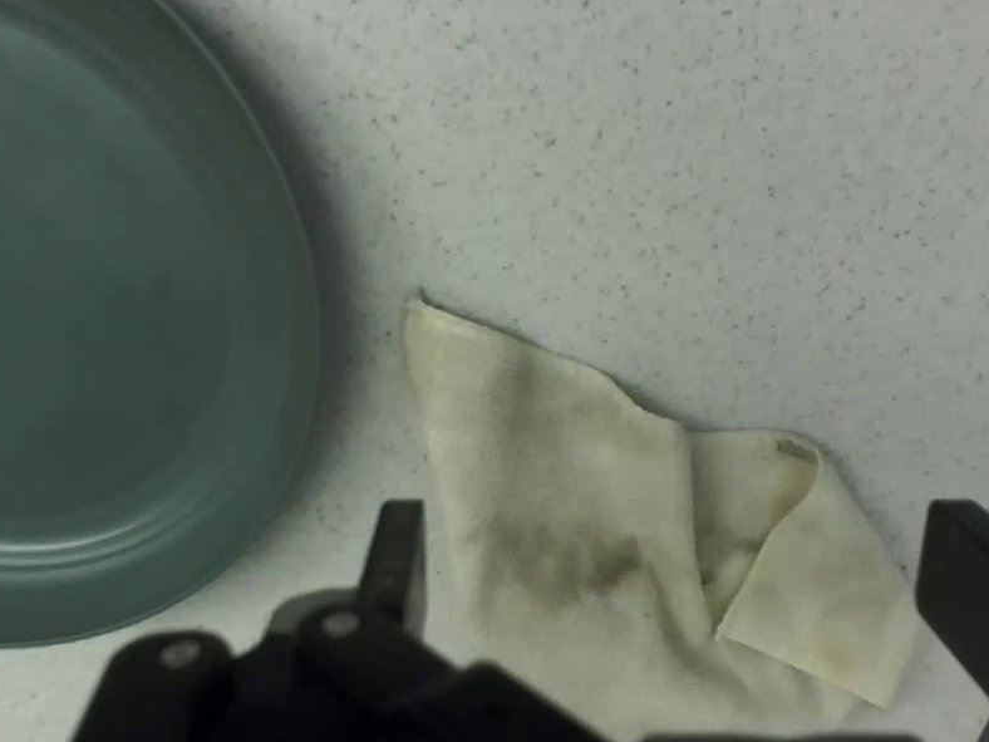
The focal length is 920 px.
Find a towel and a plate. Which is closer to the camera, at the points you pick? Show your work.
Towel: at (679, 588), depth: about 34.6 cm
Plate: at (4, 324), depth: about 31.0 cm
Comparison: 31.0 < 34.6
Closer to the camera: plate
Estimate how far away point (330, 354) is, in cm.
31.8
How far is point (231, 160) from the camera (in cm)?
27.8
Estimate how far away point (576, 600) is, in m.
0.353
